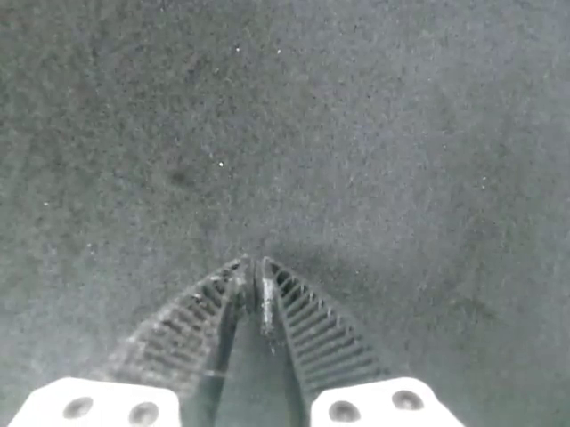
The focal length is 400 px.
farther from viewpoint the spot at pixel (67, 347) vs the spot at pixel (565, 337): The spot at pixel (565, 337).
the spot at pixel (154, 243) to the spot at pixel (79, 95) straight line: 5 centimetres.
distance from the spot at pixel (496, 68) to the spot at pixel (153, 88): 12 centimetres.
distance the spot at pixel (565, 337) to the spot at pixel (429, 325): 5 centimetres.
